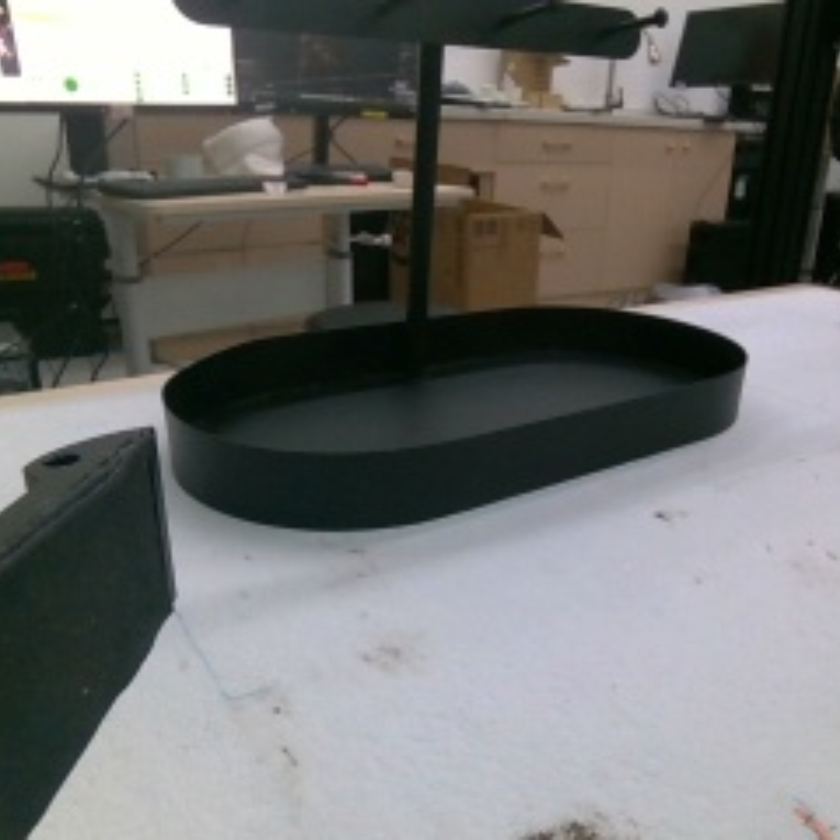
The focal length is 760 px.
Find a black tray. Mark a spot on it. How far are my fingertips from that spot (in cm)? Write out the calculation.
Where the fingertips would meet: pixel (520, 470), depth ~ 11.4 cm
Black tray: pixel (369, 428), depth ~ 36.3 cm
Ahead = object depth - fingertip depth = 36.3 - 11.4 = 24.9 cm
Right of the fingertips ~ -5.1 cm
Down from the fingertips ~ -0.3 cm
Total distance = sqrt(ahead**2 + right**2 + down**2) = sqrt(24.9**2 + (-5.1)**2 + (-0.3)**2) = 25.4 cm
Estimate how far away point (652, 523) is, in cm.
28.6
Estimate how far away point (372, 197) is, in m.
1.60
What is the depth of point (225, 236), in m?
2.13
